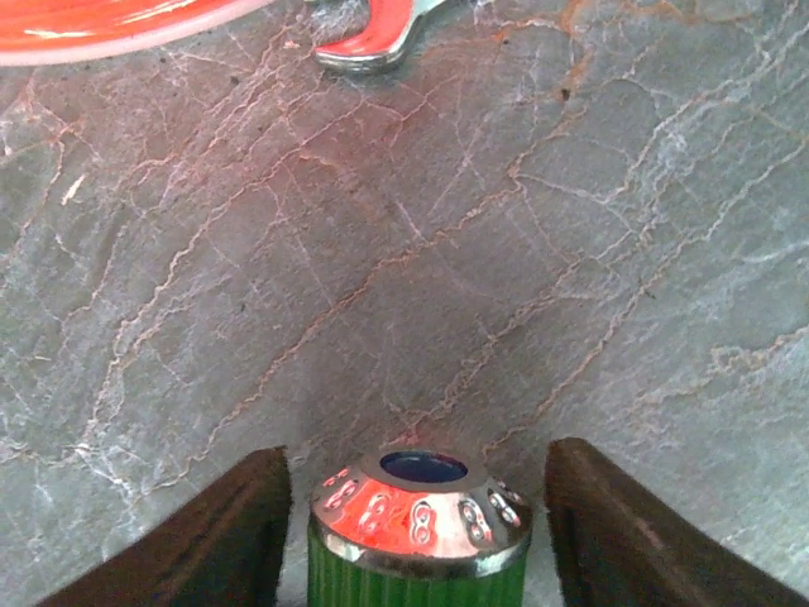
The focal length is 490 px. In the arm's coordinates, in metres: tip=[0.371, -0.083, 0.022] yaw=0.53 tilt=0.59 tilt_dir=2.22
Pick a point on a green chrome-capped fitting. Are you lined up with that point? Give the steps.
Green chrome-capped fitting: at (413, 527)
Where the gripper would land: (405, 470)
Error right in the image ≈ 0.003 m
Error up in the image ≈ -0.004 m
Image right, in the arm's axes = (cos(yaw), sin(yaw)) = (cos(0.53), sin(0.53)) = (0.863, 0.506)
Image up, in the arm's axes = (-sin(yaw), cos(yaw)) = (-0.506, 0.863)
Move = error right × image right + error up × image up = 0.003 × (0.863, 0.506) + (-0.004) × (-0.506, 0.863) = (0.005, -0.002) m
Target = tip + move = (0.371, -0.083) + (0.005, -0.002) = (0.376, -0.085) m
Distance to move = √(0.005² + (-0.002)²) = 0.005 m
Lined up (within 0.02 m)? 0.005 < 0.02, so yes
